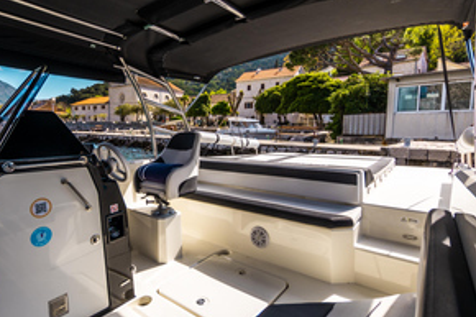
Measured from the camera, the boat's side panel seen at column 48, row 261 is 159 centimeters away.
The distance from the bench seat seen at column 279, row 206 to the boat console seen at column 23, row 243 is 155 centimeters.
